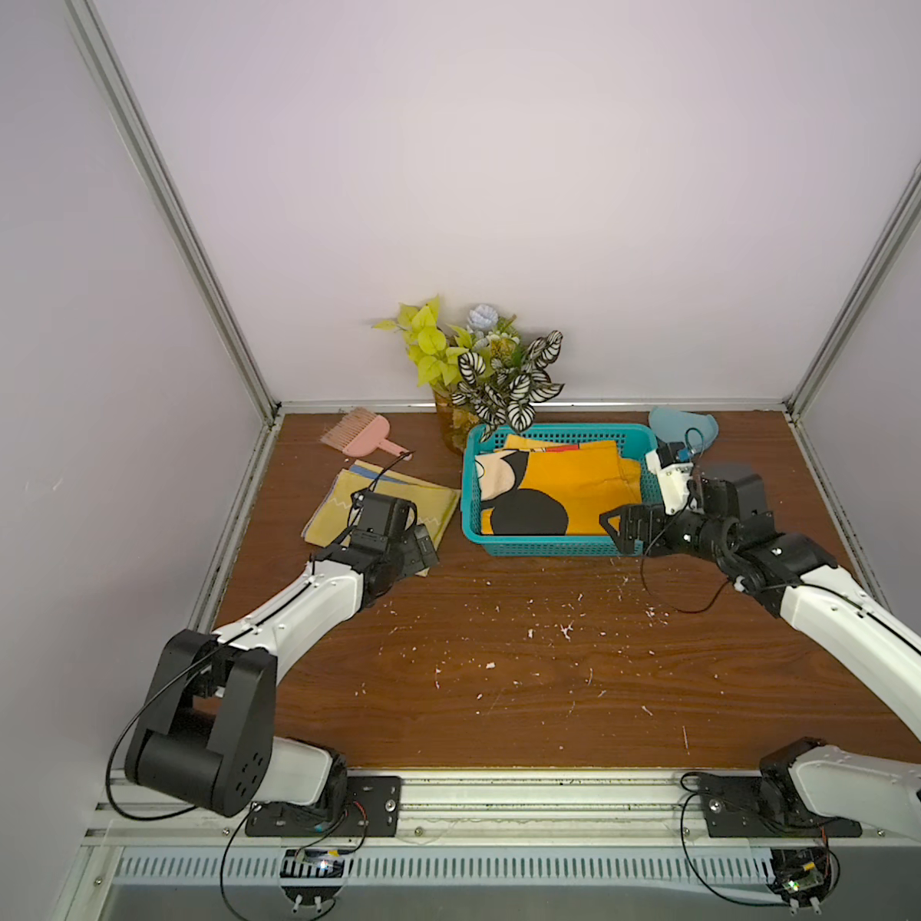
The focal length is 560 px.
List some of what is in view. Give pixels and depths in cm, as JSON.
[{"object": "artificial potted plant", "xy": [488, 373], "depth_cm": 93.6}]
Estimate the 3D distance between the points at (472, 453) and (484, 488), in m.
0.068
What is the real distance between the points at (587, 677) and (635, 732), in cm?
10.0
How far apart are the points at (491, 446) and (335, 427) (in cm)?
36.4
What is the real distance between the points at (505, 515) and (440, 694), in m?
0.307
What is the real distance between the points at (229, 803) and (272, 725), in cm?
6.0
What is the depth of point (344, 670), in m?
0.880
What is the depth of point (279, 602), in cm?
54.3
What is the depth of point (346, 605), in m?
0.613
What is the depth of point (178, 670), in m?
0.446
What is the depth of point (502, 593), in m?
0.957
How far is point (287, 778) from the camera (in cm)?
56.9
